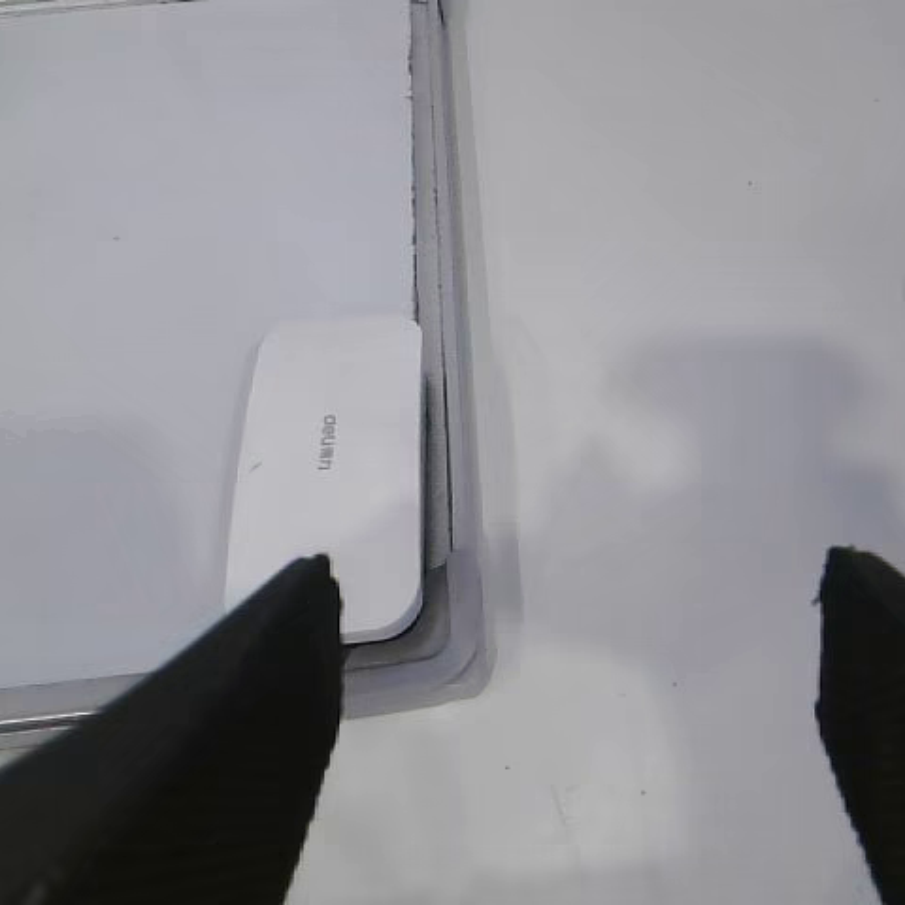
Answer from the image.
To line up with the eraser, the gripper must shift left.
